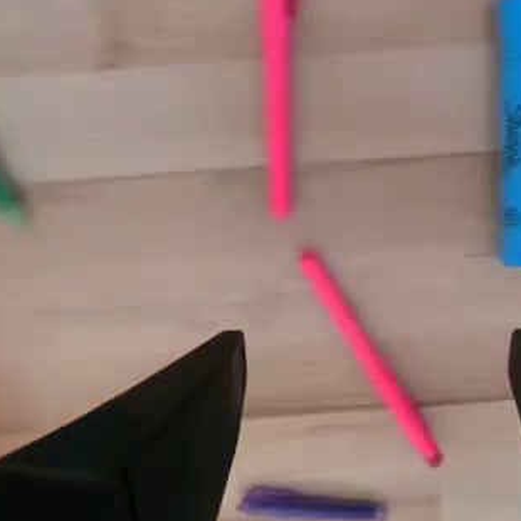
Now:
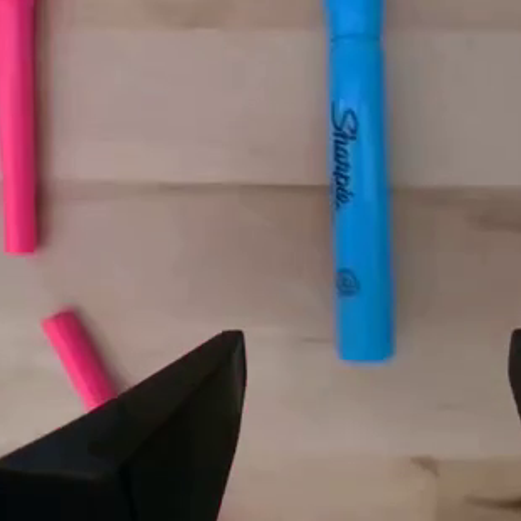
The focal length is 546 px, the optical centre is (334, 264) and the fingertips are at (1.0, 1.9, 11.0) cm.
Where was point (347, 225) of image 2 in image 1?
[514, 180]
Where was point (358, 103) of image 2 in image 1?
out of view
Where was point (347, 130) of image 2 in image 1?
[518, 119]
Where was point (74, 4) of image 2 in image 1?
[311, 36]
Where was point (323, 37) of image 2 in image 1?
[491, 50]
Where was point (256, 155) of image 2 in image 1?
[442, 133]
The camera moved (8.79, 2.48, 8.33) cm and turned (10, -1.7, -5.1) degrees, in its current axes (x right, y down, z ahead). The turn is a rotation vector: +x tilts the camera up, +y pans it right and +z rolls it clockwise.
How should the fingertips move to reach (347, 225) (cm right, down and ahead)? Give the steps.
Same point in image 1: (514, 180)
Lens distortion: small
Corrected for the turn = (514, 180) rotated by (-10, 1.7, 5.1) degrees = (533, 292)
Shift in x = 533 - 347 = 186 px
Pixels from centre = 533 - 334 = 199 px
Depth = (focal length * move right - pixels from centre * move ahead) / shift = (546 * 8.79 - 199 * 8.33) / 186 = (4799.34 - 1657.67) / 186 = 3141.67 / 186 = 16.9 cm
Right of the camera = (x - centre x) * depth / focal length = (347 - 334) * 16.9 / 546 = 0.4 cm
Down from the camera = (y - centre y) * depth / focal length = (225 - 264) * 16.9 / 546 = -1.2 cm
From the fingertips = (right, down, depth) - fingertips = (0.4, -1.2, 16.9) - (1.0, 1.9, 11.0) = (-0.6, -3.1, 5.9) cm
Is that point where the fingertips would close? no
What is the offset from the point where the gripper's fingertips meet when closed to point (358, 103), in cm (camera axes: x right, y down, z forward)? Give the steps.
Same point in image 1: out of view, so can't triangulate
Depth by eye ~ 15.4 cm
Right of the camera = (x - centre x) * depth / focal length = (358 - 334) * 15.4 / 546 = 0.7 cm
Down from the camera = (y - centre y) * depth / focal length = (103 - 264) * 15.4 / 546 = -4.5 cm
From the fingertips = (right, down, depth) - fingertips = (0.7, -4.5, 15.4) - (1.0, 1.9, 11.0) = (-0.3, -6.4, 4.4) cm
Is that point where the fingertips would close? no
